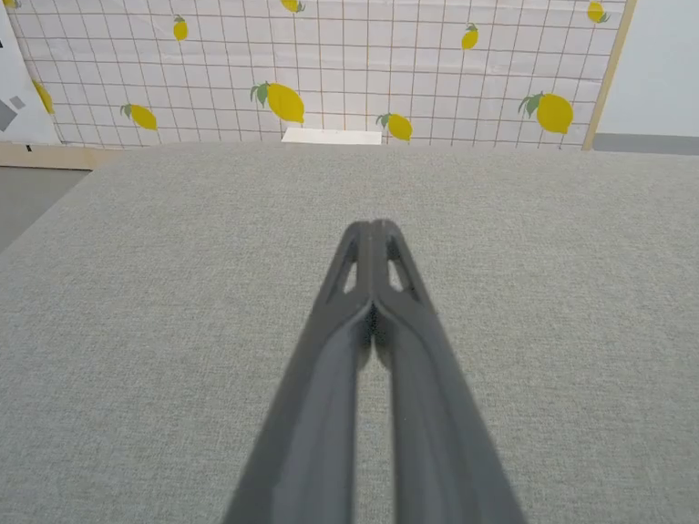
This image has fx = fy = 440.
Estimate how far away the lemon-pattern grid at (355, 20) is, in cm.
91.4
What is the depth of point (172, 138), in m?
1.060
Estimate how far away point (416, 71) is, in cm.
94.1
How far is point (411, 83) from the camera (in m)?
0.958
